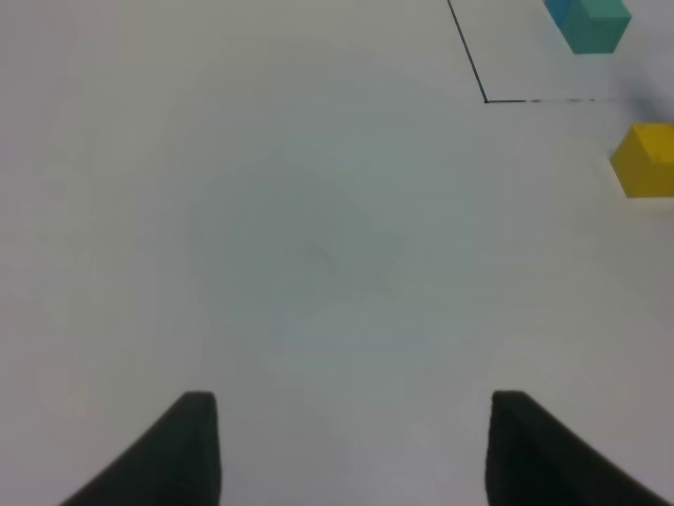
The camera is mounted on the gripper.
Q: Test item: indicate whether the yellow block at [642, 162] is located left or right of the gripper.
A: right
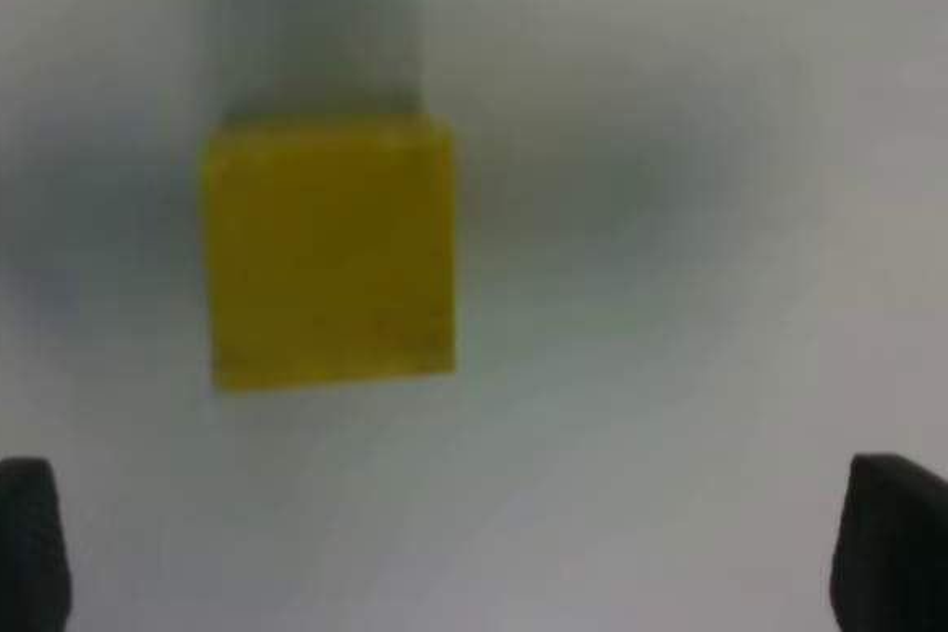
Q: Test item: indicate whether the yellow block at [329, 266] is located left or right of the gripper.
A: left
